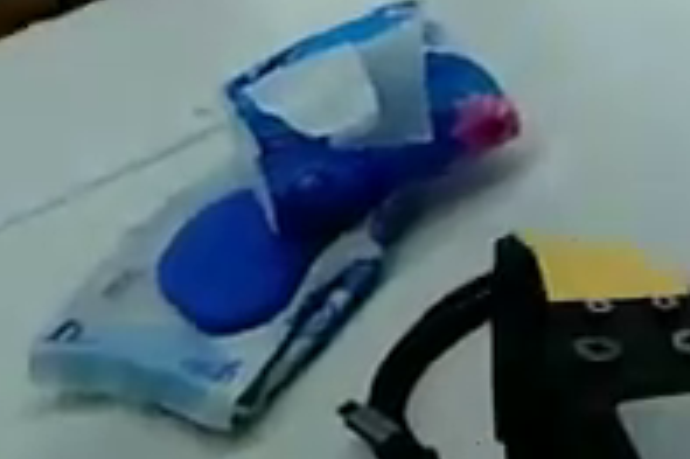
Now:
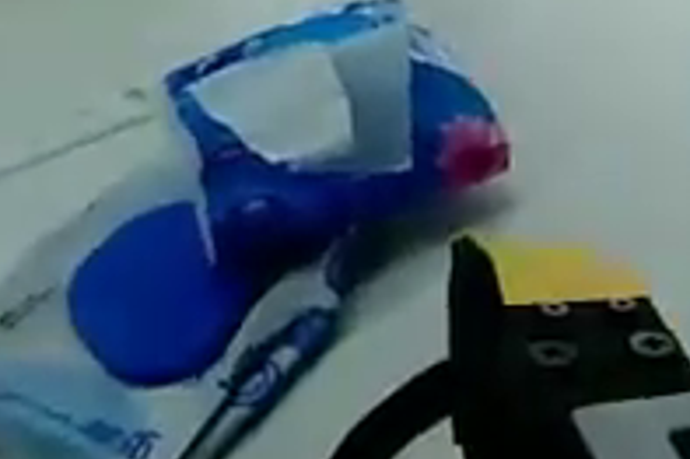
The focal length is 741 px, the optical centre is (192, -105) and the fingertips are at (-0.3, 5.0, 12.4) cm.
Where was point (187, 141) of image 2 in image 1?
[247, 137]
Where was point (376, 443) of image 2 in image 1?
[419, 350]
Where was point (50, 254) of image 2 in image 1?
[140, 240]
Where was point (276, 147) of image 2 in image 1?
[318, 126]
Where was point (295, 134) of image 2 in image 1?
[333, 116]
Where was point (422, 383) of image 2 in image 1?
[455, 301]
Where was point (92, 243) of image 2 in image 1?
[174, 228]
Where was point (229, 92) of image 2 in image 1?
[278, 90]
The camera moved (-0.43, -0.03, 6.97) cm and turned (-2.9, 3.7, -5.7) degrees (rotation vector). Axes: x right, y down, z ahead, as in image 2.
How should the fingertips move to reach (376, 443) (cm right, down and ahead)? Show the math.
Same point in image 1: (419, 350)
Lens distortion: too large to triangulate
Depth by eye ≈ 17.6 cm
Right of the camera ≈ 5.6 cm
Down from the camera ≈ 16.8 cm
Offset = (right, down, depth) − fingertips = (5.6, 16.8, 17.6) − (-0.3, 5.0, 12.4) = (5.9, 11.8, 5.2) cm
Would closing now pinch that exact spot? no
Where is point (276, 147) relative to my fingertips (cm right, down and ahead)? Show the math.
Same point in image 1: (318, 126)
Lens distortion: small
Corrected for the turn = (318, 126) rotated by (2.9, -3.7, 5.7) degrees = (247, 93)
Shift in y = 93 − 147 = -54 px
Pixels from centre = 93 − (-105) = 198 px
Depth = (focal length × move down − pixels from centre × move ahead) / shift = (741 × (-0.03) − 198 × 6.97) / (-54) = (-22.23 − 1380.06) / (-54) = -1402.29 / (-54) = 26.0 cm
Right of the camera ≈ 3.1 cm
Down from the camera ≈ 9.2 cm
Offset = (right, down, depth) − fingertips = (3.1, 9.2, 26.0) − (-0.3, 5.0, 12.4) = (3.4, 4.2, 13.6) cm
Would closing now pinch that exact spot? no
